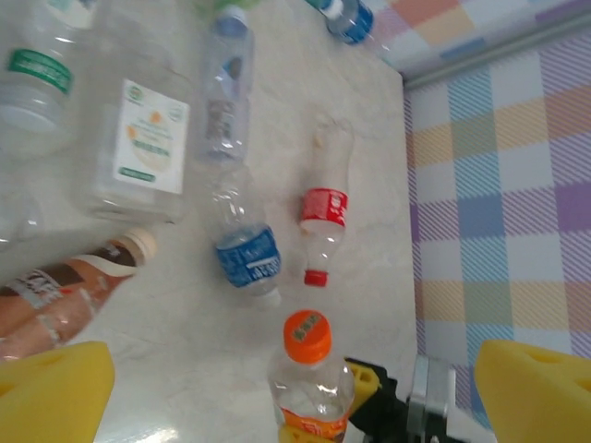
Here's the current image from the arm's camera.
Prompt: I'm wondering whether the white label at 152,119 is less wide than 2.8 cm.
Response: Nope

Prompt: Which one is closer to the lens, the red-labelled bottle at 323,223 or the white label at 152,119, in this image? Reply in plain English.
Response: The white label is nearer the lens.

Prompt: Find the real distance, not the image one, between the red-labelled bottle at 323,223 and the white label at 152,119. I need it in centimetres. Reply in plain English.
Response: About 25 cm, straight-line.

